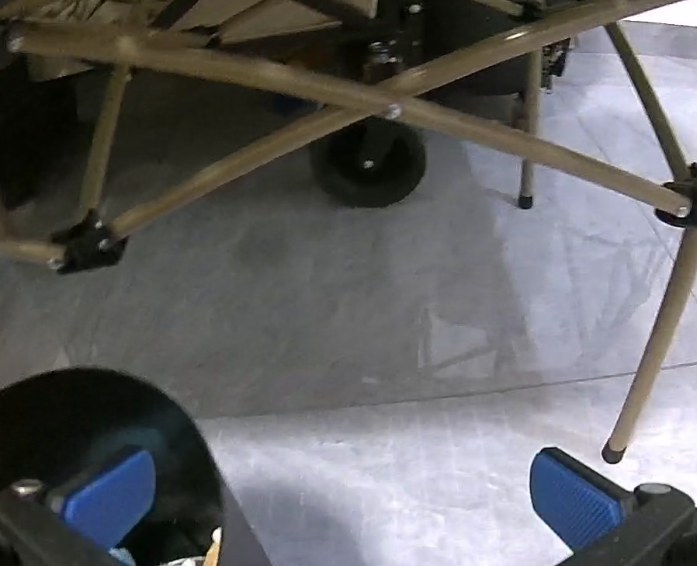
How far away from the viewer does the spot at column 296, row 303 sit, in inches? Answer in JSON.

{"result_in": 28.8}

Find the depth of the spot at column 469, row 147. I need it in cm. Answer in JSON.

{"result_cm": 96.1}

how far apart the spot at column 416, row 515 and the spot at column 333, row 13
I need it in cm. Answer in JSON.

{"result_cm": 62.1}

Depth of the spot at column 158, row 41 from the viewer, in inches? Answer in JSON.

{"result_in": 10.0}

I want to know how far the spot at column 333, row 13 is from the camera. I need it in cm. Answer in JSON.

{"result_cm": 71.6}

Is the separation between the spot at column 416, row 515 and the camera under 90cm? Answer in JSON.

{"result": true}

